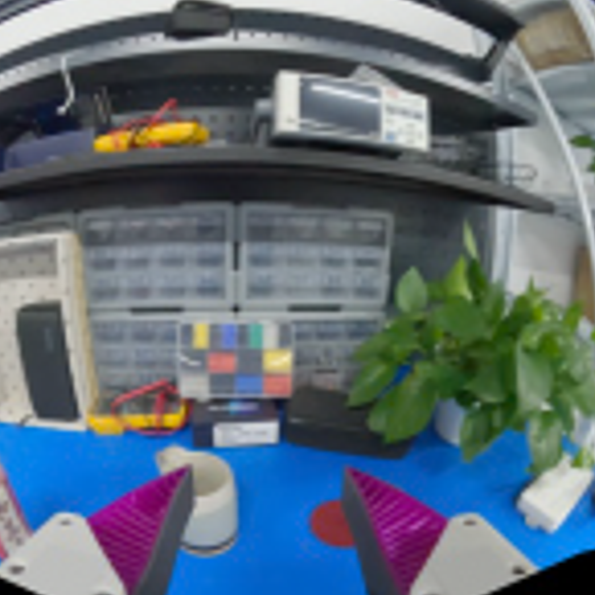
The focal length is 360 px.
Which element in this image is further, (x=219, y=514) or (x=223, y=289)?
(x=223, y=289)

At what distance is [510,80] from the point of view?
537 mm

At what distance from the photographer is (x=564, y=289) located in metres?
1.032

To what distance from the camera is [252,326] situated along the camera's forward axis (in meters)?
0.605

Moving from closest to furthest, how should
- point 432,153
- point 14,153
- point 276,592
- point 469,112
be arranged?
point 276,592 → point 14,153 → point 469,112 → point 432,153

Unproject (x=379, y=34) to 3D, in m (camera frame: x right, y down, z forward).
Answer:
(0.172, -0.514, 0.537)

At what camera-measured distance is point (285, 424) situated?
55.0 cm

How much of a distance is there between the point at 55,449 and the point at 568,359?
807mm

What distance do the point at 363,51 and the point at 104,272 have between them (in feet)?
1.975

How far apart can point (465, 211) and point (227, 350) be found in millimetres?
689

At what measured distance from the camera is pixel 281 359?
0.611 m

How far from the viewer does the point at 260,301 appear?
0.637 metres

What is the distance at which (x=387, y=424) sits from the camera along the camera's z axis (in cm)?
46.5

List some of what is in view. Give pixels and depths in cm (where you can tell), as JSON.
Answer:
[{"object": "shelf", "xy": [215, 162], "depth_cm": 45.2}, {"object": "blue table", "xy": [276, 556], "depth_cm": 33.6}, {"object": "blue counter", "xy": [297, 580], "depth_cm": 30.1}, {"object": "small cup", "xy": [203, 502]}, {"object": "microwave", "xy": [350, 112], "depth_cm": 41.4}, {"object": "plant", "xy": [486, 350]}]

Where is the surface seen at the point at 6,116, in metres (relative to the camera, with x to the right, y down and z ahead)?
(-0.627, -0.432, 0.508)

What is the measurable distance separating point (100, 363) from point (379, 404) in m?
0.512

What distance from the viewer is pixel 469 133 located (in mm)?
797

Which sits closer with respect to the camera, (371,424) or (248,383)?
(371,424)
